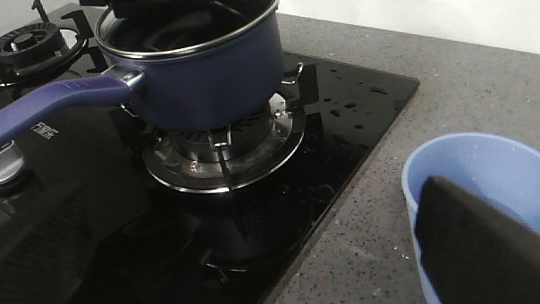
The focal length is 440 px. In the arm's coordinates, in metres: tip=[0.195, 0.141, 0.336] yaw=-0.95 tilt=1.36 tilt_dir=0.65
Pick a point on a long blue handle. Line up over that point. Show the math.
Long blue handle: pixel (40, 111)
Spot straight below the gripper: below the image
Offset right in the image ≈ -0.147 m
Offset up in the image ≈ 0.153 m
Image right, in the arm's axes = (cos(yaw), sin(yaw)) = (cos(-0.95), sin(-0.95)) = (0.582, -0.813)
Image up, in the arm's axes = (-sin(yaw), cos(yaw)) = (0.813, 0.582)
Move = offset right × image right + offset up × image up = -0.147 × (0.582, -0.813) + 0.153 × (0.813, 0.582) = (0.039, 0.209) m
New position = tip + move = (0.195, 0.141) + (0.039, 0.209) = (0.234, 0.350) m
Length of the move = √(0.039² + 0.209²) = 0.213 m
Lined up before the move (within 0.02 m)? 0.213 ≥ 0.02, so no
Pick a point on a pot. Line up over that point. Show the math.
Pot: pixel (210, 78)
Spot straight below the gripper: below the image
Offset right in the image ≈ -0.048 m
Offset up in the image ≈ 0.214 m
Image right, in the arm's axes = (cos(yaw), sin(yaw)) = (cos(-0.95), sin(-0.95)) = (0.582, -0.813)
Image up, in the arm's axes = (-sin(yaw), cos(yaw)) = (0.813, 0.582)
Move = offset right × image right + offset up × image up = -0.048 × (0.582, -0.813) + 0.214 × (0.813, 0.582) = (0.146, 0.164) m
New position = tip + move = (0.195, 0.141) + (0.146, 0.164) = (0.341, 0.305) m
Length of the move = √(0.146² + 0.164²) = 0.220 m
Lined up before the move (within 0.02 m)? 0.220 ≥ 0.02, so no
